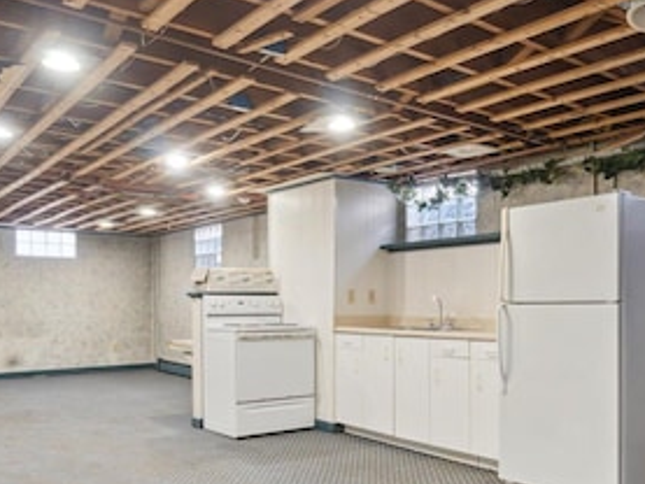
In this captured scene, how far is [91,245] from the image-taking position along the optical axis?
11.4m

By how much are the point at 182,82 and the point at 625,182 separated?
3.20 m

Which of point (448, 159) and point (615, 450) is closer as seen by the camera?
point (615, 450)

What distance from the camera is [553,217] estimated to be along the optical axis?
3.95 meters

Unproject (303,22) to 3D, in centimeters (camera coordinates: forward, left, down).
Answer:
(320, 7, -99)

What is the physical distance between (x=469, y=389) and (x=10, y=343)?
8287mm

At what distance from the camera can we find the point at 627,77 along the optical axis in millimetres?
3766

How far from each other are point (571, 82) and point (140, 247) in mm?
9244

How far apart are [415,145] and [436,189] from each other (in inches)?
45.3

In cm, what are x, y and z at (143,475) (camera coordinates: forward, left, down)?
(446, 122, 162)

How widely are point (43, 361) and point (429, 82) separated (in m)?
8.90

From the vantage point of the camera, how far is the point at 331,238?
20.4 ft

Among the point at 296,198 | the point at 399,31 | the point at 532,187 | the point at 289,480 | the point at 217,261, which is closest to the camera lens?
the point at 399,31

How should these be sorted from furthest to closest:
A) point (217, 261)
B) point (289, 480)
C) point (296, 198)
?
point (217, 261), point (296, 198), point (289, 480)

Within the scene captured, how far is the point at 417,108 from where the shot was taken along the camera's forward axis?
4.28 metres

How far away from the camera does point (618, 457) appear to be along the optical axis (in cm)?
344

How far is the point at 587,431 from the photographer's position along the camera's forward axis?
11.8 feet

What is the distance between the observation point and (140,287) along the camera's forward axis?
465 inches

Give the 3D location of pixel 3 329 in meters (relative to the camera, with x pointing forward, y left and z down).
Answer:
(10.45, 4.91, 1.41)

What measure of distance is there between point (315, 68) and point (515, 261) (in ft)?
5.52

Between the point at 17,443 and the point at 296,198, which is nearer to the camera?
the point at 17,443

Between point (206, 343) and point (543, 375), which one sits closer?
point (543, 375)

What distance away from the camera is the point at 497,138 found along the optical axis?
16.4ft
